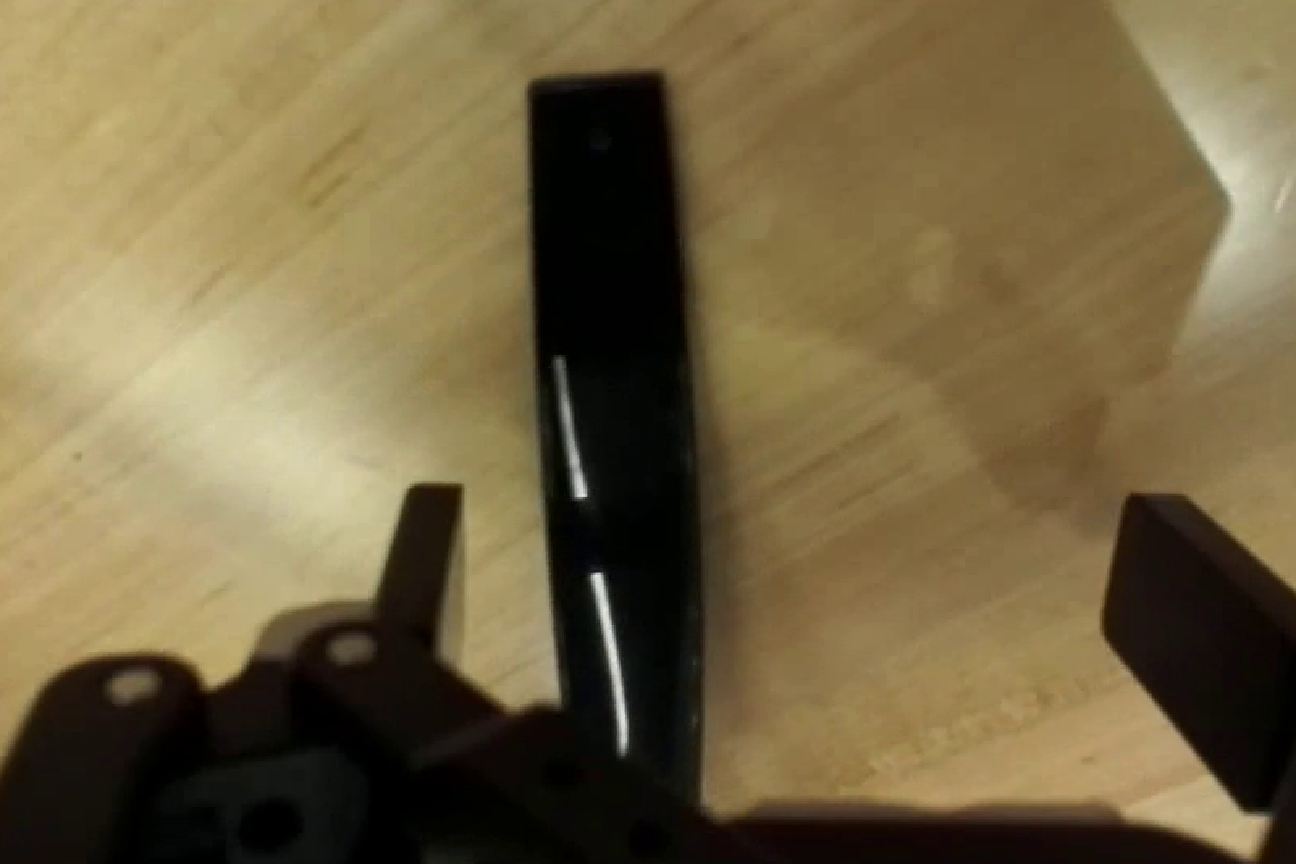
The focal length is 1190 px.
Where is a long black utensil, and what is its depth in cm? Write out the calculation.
Position in the image: (618, 425)
Edges: (540, 444), (697, 436)
Span in the image = sqrt((697 - 540)^2 + (444 - 436)^2) = 157 px
Physical span: about 2.2 cm
Depth = focal length * physical span / span in the image = 1190 * 2.2 / 157 = 16.7 cm
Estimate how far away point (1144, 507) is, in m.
0.152
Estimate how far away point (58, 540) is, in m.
0.188
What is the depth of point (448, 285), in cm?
16.0
